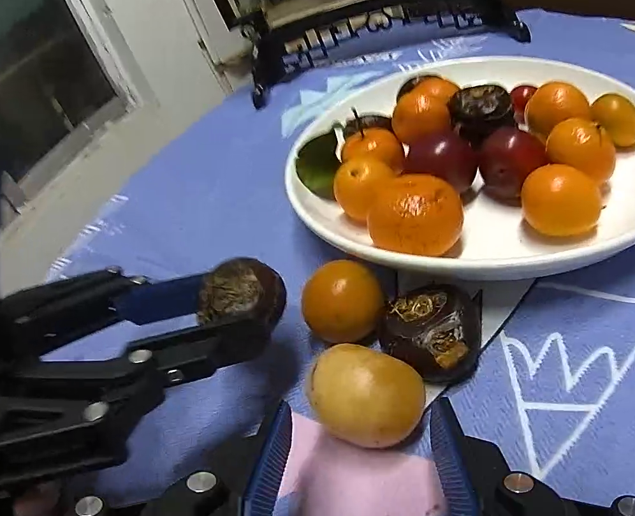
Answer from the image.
- which nearer pixel [605, 413] vs pixel [99, 509]: pixel [99, 509]
- pixel [396, 385] observed depth (centimeters): 12.1
- direct distance pixel [99, 391]–pixel [605, 413] (centimeters): 17.7
- pixel [178, 76] camera range (centimeters): 132.6
- farther target (pixel [99, 391], pixel [87, 180]): pixel [87, 180]
